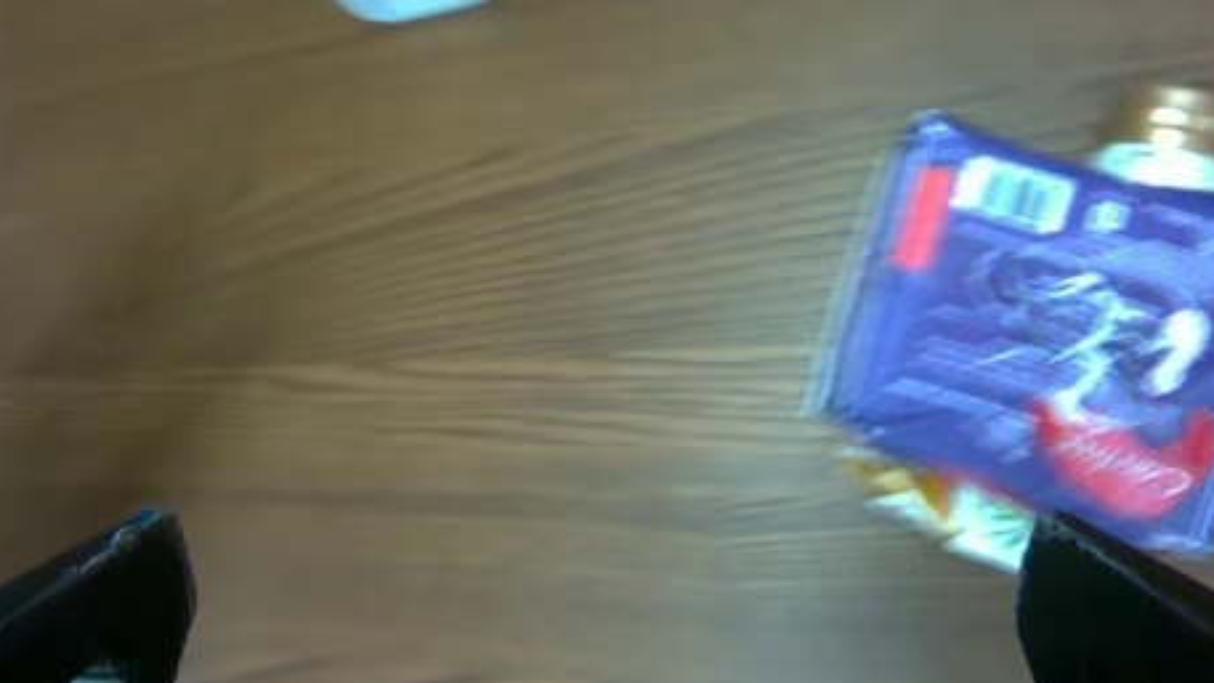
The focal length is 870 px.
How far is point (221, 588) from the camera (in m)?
0.51
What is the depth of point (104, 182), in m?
0.61
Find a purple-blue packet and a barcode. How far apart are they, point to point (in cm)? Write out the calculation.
Purple-blue packet: pixel (1053, 362), depth ≈ 29.1 cm
Barcode: pixel (1013, 192), depth ≈ 29.8 cm
Difference in the image plane ≈ 5.9 cm
Depth difference = 29.8 − 29.1 = 0.7 cm
Total distance = √(difference in the image plane² + depth difference²) = √(5.9² + 0.7²) = 5.9 cm
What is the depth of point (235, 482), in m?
0.52
